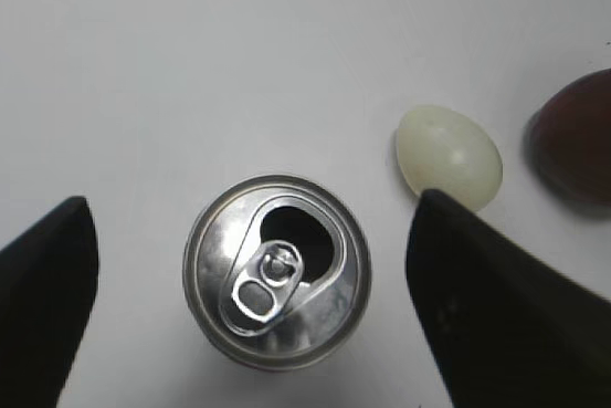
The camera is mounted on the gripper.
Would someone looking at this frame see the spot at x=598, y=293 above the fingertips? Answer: No.
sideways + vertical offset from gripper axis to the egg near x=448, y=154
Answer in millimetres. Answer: Right: 84 mm; down: 33 mm.
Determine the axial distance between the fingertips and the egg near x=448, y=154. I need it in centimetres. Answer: Roughly 10.3 cm.
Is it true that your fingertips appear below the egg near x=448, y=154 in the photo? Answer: Yes.
